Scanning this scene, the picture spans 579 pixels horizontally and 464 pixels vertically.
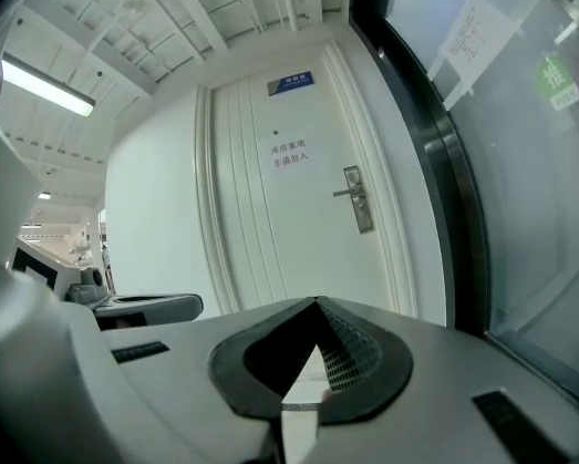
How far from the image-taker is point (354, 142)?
0.718 m

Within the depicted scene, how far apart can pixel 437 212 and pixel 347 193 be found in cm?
45.2

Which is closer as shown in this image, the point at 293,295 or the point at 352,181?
the point at 352,181

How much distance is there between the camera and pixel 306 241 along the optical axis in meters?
0.825

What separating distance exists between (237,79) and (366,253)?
137.3cm

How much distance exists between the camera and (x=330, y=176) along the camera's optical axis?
78.0 cm

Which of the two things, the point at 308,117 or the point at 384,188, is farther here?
the point at 308,117

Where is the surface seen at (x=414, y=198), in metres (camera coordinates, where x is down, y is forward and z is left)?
(-0.151, 0.649, -0.589)

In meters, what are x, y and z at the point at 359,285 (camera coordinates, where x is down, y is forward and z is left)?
(0.269, 0.767, -0.337)

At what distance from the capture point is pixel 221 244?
91.9 centimetres

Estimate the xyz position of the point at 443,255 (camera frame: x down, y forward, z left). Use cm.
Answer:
(13.0, 60.4, -72.8)

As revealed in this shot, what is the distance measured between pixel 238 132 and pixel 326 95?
0.556m

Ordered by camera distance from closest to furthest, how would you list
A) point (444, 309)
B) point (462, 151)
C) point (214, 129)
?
point (462, 151) < point (444, 309) < point (214, 129)

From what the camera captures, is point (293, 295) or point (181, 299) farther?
point (293, 295)

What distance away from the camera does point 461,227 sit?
1.740 feet

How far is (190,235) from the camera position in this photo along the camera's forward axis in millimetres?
945

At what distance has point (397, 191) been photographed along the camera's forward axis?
66.7 cm

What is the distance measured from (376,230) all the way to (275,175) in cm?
58.7

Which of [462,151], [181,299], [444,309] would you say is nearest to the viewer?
[181,299]

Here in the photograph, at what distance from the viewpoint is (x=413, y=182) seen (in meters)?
0.645

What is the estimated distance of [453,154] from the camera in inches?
19.37

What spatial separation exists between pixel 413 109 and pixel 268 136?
78.4cm

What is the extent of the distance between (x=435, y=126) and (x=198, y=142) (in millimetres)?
1323
